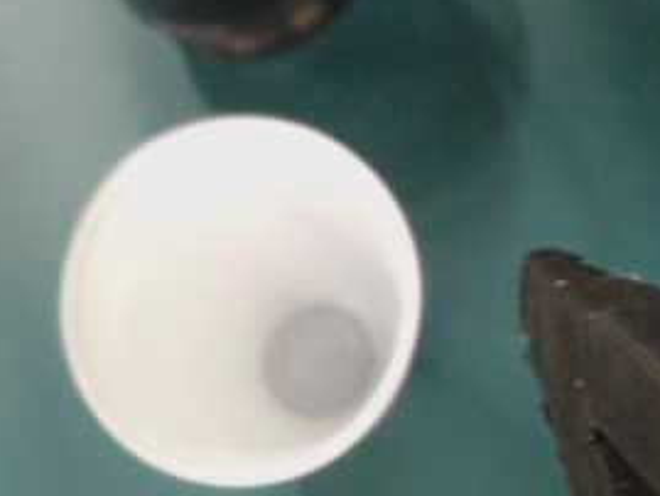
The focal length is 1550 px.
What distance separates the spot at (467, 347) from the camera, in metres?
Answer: Approx. 0.380 m.
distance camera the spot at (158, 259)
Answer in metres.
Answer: Approx. 0.356 m.
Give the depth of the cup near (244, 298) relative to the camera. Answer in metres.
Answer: Approx. 0.384 m.
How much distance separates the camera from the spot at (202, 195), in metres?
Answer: Approx. 0.350 m.
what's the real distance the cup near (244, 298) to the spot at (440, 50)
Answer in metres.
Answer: Approx. 0.084 m.
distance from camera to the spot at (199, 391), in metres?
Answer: Approx. 0.366 m.
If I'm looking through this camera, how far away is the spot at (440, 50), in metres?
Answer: Approx. 0.404 m.
